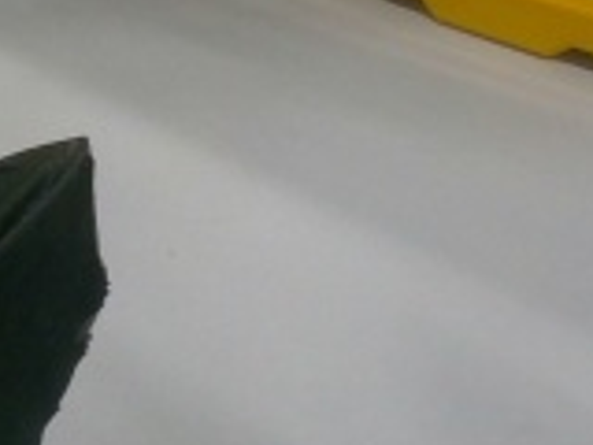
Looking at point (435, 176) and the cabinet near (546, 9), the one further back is the cabinet near (546, 9).
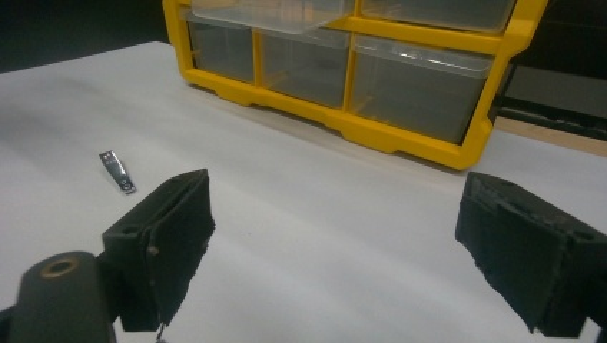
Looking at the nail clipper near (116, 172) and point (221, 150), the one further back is point (221, 150).
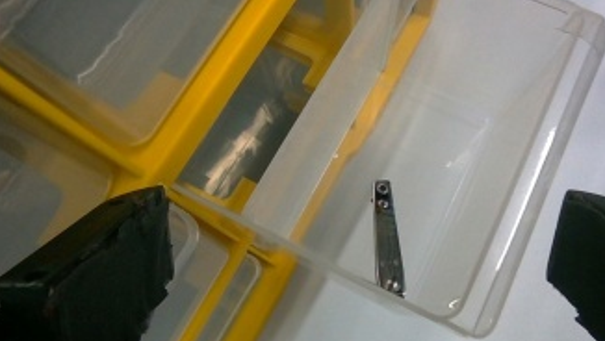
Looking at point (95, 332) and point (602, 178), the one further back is point (602, 178).
